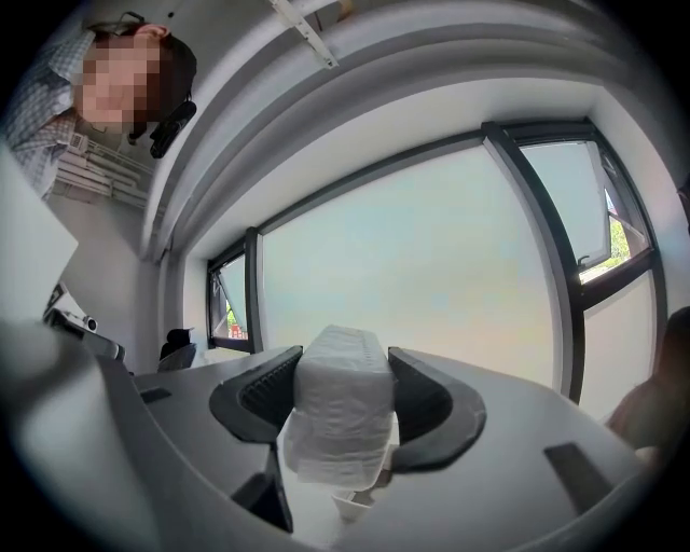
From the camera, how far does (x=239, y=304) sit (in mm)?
1442

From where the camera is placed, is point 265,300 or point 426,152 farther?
point 265,300

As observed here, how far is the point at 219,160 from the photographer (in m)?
0.72

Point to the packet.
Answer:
(339,415)

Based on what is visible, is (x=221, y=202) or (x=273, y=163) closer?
(x=273, y=163)

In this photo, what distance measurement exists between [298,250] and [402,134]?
85.5cm

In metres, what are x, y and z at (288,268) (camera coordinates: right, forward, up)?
(-0.370, 1.025, 0.018)

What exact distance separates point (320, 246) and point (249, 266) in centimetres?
56.8

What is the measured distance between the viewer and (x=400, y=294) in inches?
27.56

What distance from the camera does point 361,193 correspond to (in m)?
0.85

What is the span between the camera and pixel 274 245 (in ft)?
3.68

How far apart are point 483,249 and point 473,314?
27.3 centimetres

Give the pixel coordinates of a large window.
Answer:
(431,270)

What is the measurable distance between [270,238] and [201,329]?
1.22 m

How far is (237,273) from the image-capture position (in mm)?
1409

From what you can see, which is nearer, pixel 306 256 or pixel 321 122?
pixel 321 122

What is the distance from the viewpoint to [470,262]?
0.58 m

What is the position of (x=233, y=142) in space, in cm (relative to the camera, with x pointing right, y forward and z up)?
(-61.5, 64.4, 71.1)

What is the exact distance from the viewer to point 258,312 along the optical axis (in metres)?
1.03
